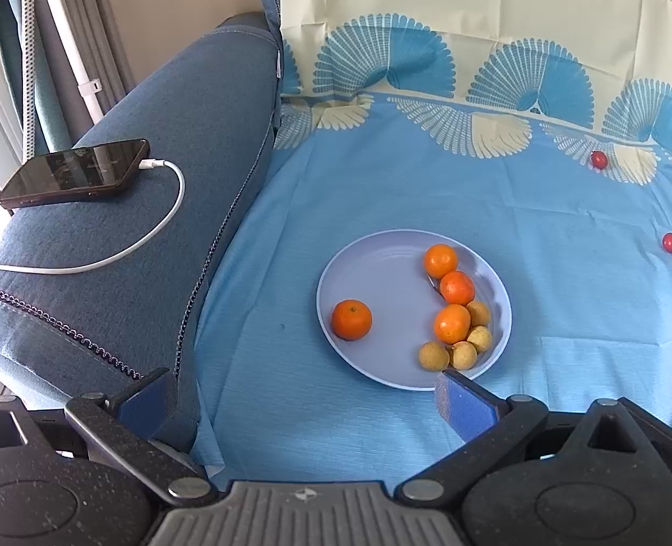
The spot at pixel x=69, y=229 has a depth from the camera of 0.263 meters.
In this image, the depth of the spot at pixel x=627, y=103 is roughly 0.585 meters.
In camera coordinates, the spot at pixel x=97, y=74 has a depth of 0.736 meters.
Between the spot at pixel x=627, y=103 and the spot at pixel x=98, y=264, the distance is 0.896 meters.
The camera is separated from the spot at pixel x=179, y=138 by 0.375 meters.
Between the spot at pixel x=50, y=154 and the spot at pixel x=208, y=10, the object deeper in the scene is the spot at pixel x=208, y=10.
